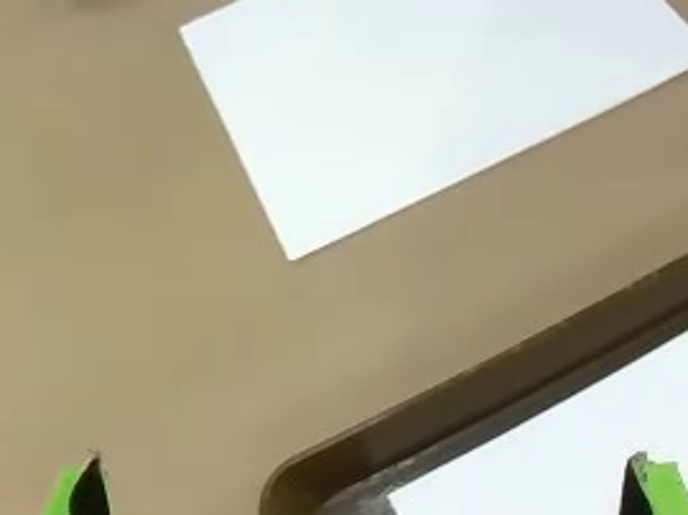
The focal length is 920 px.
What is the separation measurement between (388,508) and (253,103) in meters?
0.274

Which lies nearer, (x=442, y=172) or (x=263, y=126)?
(x=442, y=172)

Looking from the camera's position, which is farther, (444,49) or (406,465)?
(444,49)

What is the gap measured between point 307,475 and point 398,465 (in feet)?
0.156

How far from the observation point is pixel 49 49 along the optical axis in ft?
2.105

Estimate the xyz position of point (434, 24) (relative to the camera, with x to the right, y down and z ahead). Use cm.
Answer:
(6.0, -15.3, 59.0)

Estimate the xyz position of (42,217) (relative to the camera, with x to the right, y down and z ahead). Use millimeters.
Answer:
(-195, -24, 573)

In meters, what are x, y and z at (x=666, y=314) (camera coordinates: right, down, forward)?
(0.170, 0.032, 0.466)

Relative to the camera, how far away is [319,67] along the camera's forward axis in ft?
1.935

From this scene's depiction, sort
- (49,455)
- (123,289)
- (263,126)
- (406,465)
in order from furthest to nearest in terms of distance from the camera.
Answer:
(263,126), (123,289), (49,455), (406,465)

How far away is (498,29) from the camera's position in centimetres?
58.0

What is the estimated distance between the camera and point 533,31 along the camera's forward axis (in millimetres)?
575

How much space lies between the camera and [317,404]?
487 millimetres

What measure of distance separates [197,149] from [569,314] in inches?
9.97

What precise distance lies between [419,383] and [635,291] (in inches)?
4.84

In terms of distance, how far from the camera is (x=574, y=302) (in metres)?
0.487

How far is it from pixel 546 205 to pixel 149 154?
25.2 centimetres

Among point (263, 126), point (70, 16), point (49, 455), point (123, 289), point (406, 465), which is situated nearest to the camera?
point (406, 465)

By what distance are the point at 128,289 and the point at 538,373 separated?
0.243 metres

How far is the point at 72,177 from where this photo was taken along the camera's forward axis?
0.584m

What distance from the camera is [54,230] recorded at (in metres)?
0.565

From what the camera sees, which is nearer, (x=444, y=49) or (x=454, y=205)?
(x=454, y=205)

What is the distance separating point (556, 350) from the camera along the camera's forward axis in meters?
0.458
